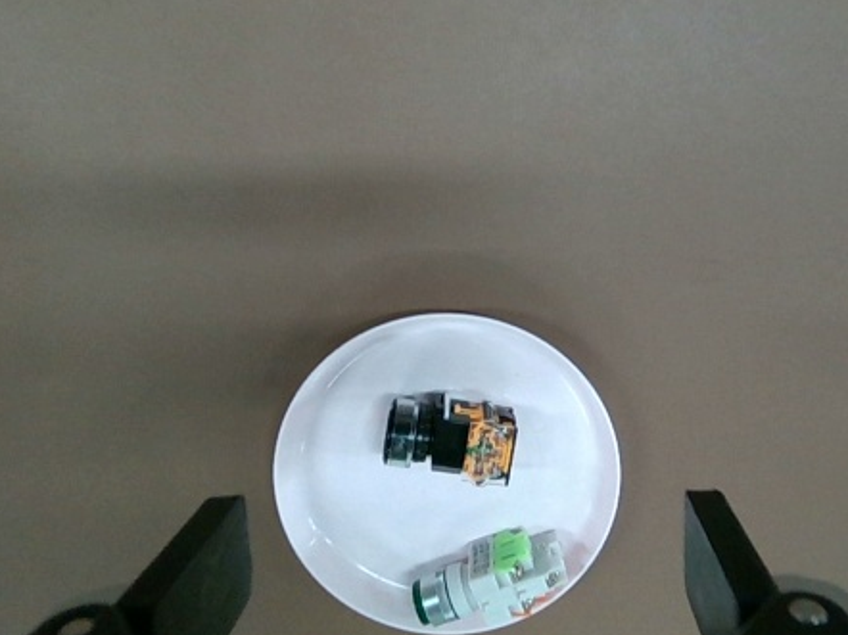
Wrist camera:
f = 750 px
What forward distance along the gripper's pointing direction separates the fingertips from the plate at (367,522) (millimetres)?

237 millimetres

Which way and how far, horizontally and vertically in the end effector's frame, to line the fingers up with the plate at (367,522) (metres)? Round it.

0.07 metres to the left, 0.13 metres down

